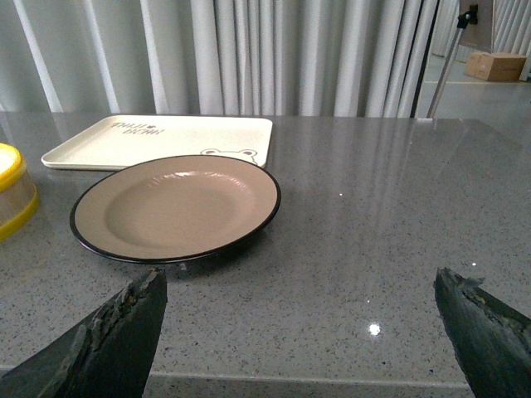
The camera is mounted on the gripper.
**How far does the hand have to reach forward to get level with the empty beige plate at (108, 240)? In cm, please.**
17.8 centimeters.

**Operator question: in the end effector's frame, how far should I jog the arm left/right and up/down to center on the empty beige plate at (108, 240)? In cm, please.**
Left by 15.9 centimeters / down by 11.8 centimeters.

